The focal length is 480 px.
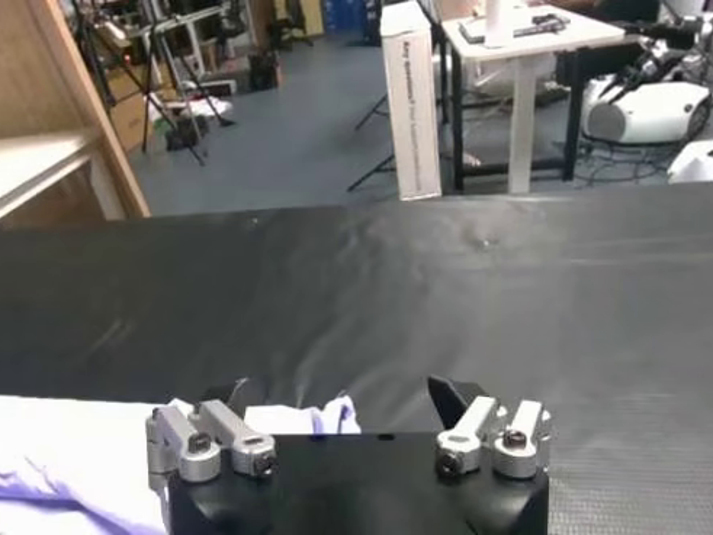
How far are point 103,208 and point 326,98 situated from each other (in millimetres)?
3217

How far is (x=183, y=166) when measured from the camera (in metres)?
3.32

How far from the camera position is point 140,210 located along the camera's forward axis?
1.26m

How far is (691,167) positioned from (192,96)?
13.313 ft

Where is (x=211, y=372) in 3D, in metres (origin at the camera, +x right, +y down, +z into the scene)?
(-0.123, 0.089, 0.394)

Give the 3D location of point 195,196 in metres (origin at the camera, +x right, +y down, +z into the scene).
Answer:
(-0.985, -0.429, 2.847)

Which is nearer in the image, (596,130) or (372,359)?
(372,359)

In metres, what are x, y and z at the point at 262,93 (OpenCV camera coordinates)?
(-0.953, -1.739, 4.751)

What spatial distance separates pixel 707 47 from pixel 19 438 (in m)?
1.57

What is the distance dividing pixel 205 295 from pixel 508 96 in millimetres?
3251

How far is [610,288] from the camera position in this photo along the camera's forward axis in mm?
420

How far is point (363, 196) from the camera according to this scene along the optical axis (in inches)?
98.74

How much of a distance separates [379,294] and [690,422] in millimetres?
245

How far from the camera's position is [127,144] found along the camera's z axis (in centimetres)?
365.5

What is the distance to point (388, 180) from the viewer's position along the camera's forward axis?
102.85 inches

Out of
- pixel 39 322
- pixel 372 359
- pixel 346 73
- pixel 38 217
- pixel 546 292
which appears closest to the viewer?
pixel 372 359

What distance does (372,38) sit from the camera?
6301 millimetres

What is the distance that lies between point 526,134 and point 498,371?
1219 mm

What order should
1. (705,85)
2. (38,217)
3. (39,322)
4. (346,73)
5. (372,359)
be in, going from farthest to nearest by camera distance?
(346,73), (705,85), (38,217), (39,322), (372,359)

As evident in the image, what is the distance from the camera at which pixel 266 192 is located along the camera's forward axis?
2.74 meters

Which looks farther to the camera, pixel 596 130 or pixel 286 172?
pixel 286 172

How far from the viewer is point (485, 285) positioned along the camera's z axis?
445 millimetres

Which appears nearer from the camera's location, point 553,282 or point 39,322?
point 553,282
